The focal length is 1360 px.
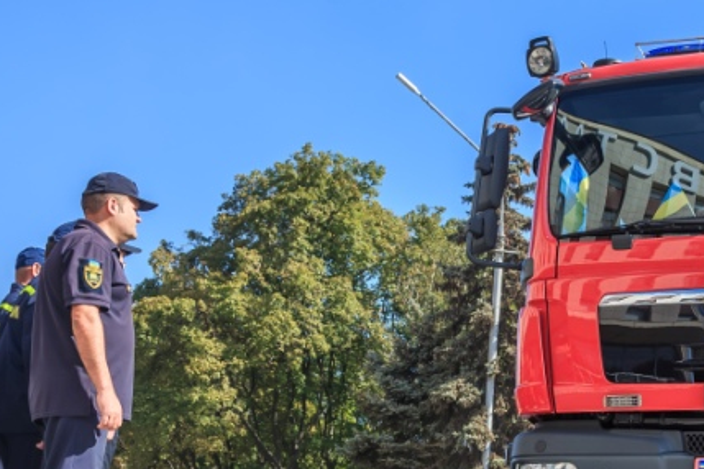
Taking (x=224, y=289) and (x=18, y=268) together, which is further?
(x=224, y=289)

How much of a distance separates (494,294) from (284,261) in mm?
10124

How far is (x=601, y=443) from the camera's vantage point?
680 cm

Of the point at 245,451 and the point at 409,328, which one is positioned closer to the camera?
the point at 409,328

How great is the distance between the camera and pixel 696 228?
6961 millimetres

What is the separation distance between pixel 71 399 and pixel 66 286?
52 centimetres

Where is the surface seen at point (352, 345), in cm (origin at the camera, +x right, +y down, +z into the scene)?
(1, 321, 3948)

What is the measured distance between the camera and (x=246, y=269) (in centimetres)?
3847

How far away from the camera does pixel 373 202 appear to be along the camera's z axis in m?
41.4

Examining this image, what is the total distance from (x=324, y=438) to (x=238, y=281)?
19.9 ft

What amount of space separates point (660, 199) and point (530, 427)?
4.66 feet

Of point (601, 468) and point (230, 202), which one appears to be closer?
point (601, 468)

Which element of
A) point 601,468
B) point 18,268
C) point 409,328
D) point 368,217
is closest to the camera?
point 601,468

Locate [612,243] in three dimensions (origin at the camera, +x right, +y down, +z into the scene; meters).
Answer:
(1.38, 0.04, 7.13)

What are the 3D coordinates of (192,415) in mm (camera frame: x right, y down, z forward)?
(-4258, 4894, 37006)

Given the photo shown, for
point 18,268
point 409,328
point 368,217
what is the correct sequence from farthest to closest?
1. point 368,217
2. point 409,328
3. point 18,268

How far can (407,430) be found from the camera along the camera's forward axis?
1306 inches

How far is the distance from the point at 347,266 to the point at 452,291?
722 cm

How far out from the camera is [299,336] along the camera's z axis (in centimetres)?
3775

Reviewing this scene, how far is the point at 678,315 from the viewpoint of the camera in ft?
22.2

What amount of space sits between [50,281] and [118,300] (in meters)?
0.34

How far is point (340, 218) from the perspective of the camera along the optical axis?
39.9 m

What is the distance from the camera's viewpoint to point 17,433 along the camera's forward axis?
8267mm
